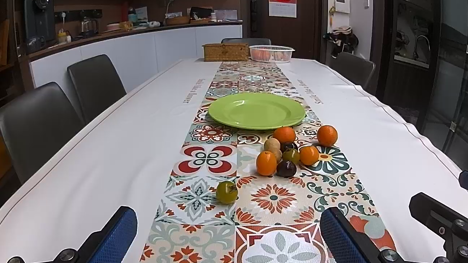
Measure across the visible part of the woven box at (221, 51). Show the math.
Physical size ≈ 26.0 cm
Edges: (203, 52), (249, 51)
Size in the image = √((249 − 203)² + (52 − 51)²) = 46 px
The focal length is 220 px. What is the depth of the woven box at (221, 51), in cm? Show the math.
Depth = focal length × physical size / size in the image = 220 × 26.0 / 46 = 124.3 cm
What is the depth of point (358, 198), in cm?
26.6
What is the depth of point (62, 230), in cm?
22.2
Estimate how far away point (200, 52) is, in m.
2.105
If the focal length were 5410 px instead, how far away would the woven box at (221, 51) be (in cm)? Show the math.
Depth = focal length × physical size / size in the image = 5410 × 26.0 / 46 = 3057.8 cm
